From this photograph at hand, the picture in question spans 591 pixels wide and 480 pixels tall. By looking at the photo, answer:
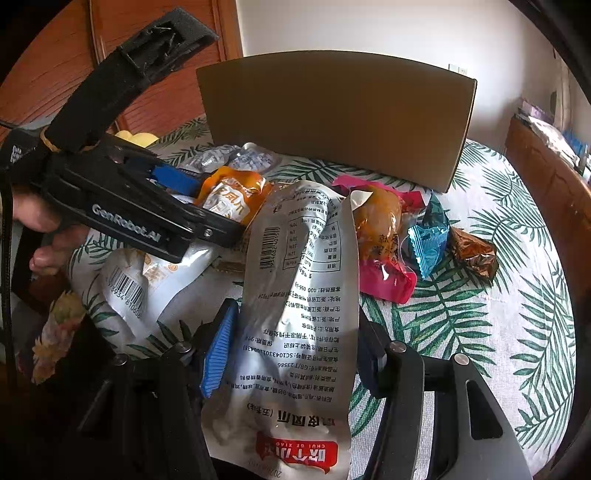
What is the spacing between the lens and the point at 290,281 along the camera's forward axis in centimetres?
9.8

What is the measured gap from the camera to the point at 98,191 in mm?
68

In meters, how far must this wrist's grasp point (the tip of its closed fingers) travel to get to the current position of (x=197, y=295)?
0.06

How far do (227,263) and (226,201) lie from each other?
49 millimetres

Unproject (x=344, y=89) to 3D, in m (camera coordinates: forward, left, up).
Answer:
(0.165, -0.049, 0.139)

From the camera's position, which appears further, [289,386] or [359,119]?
[359,119]

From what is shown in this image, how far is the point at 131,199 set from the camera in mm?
80

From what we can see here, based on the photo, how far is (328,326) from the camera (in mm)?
90

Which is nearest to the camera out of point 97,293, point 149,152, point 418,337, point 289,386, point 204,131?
point 289,386

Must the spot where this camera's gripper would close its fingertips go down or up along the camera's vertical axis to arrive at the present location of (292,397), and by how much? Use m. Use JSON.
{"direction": "down", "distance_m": 0.026}

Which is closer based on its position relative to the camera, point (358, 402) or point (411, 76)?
point (358, 402)

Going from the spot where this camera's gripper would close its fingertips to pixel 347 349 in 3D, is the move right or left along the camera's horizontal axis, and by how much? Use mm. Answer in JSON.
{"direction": "right", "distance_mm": 23}

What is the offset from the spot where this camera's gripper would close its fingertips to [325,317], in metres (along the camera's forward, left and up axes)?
(-0.037, -0.014, 0.006)

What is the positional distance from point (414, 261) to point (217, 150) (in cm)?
22.9

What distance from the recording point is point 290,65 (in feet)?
0.54

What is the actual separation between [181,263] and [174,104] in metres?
1.04

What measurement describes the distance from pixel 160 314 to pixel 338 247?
0.388ft

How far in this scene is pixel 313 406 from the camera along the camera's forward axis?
0.246 ft

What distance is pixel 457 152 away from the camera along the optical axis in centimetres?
15.2

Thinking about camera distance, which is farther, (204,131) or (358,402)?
(204,131)

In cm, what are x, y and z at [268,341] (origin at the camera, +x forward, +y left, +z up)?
(8.8, 0.9, -4.0)

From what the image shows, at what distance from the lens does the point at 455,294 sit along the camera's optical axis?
122mm

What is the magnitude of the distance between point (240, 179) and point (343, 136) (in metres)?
0.11

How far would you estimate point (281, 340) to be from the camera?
8.7 centimetres

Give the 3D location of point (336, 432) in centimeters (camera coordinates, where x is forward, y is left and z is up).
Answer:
(6.7, -1.9, -7.6)

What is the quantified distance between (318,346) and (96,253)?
23.1 centimetres

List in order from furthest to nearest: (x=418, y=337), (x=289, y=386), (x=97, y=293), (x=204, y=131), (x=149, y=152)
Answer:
(x=204, y=131) > (x=149, y=152) > (x=97, y=293) > (x=418, y=337) > (x=289, y=386)
